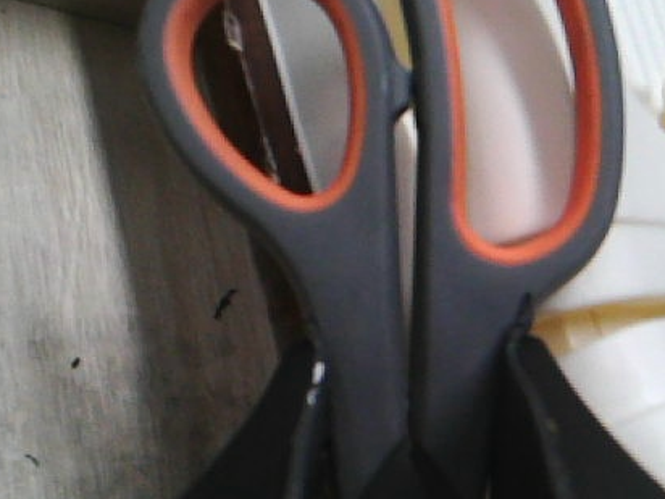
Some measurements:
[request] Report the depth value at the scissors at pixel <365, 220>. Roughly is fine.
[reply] Around 0.11 meters.
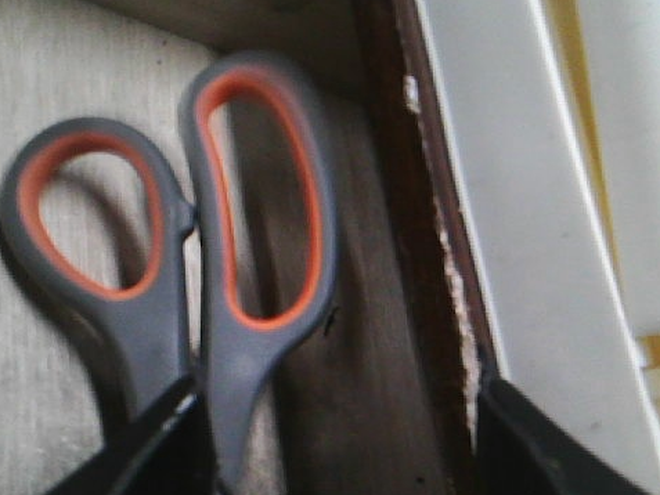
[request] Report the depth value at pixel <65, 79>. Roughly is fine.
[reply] Around 0.18 meters.
